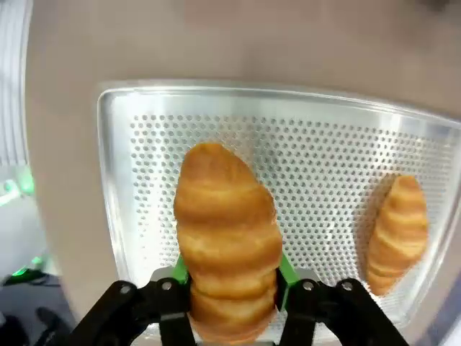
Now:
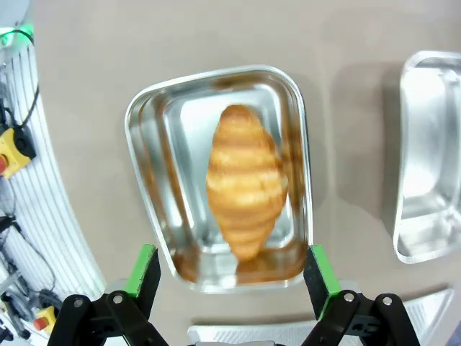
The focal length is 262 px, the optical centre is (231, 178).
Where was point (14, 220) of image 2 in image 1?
out of view
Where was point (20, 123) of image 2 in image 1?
out of view
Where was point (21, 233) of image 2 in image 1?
out of view
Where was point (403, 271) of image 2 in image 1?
[411, 54]
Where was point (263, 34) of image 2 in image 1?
out of view
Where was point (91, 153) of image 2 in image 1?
out of view
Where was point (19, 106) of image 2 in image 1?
out of view
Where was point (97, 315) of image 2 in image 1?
on the gripper
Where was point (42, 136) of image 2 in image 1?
out of view
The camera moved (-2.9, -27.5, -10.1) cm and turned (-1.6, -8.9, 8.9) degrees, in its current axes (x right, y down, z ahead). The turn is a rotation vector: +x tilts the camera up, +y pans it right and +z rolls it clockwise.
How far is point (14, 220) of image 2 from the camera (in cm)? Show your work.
Same point in image 1: out of view, so can't triangulate
Estimated depth ≈ 50.8 cm
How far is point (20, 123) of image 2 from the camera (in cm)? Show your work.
Same point in image 1: out of view, so can't triangulate
Estimated depth ≈ 40.7 cm
